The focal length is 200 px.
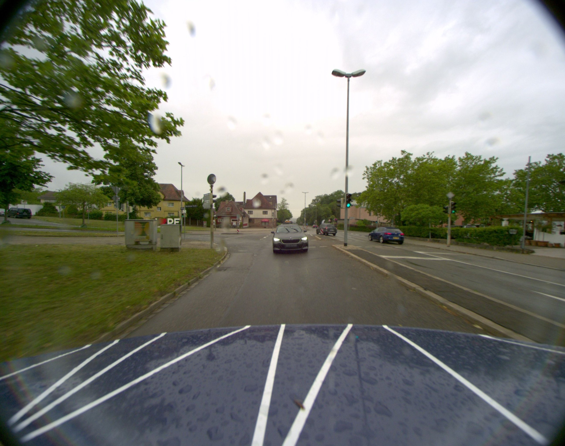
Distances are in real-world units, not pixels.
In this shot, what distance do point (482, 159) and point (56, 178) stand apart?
1906 inches

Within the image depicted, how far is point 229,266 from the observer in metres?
8.02

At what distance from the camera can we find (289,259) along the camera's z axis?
961 cm

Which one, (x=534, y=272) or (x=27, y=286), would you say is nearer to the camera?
(x=27, y=286)

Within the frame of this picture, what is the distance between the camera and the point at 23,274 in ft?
16.4

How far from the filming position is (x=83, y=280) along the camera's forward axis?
4991mm

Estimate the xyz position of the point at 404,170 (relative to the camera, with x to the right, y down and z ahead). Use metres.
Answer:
(16.51, -7.46, 27.17)

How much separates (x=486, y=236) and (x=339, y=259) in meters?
11.6

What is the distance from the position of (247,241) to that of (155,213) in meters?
46.0

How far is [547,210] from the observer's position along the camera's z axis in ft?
105

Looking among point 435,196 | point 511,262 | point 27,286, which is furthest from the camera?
point 435,196

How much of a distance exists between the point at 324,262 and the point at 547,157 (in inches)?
2072

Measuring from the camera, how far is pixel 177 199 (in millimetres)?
51839

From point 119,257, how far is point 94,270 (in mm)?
2276

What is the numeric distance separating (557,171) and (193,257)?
5321cm

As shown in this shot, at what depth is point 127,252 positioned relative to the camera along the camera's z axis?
8667 millimetres

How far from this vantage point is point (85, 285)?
15.4ft

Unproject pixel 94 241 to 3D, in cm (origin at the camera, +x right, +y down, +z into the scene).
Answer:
(-1313, 112, 1376)

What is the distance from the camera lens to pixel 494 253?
12.1 m

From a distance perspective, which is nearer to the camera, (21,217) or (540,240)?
(540,240)

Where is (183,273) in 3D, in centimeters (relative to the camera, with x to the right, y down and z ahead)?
(-310, 149, 615)

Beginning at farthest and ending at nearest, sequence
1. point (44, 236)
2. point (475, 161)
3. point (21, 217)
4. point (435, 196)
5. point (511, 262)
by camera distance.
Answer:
point (21, 217) > point (475, 161) > point (435, 196) > point (44, 236) > point (511, 262)

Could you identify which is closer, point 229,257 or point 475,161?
point 229,257
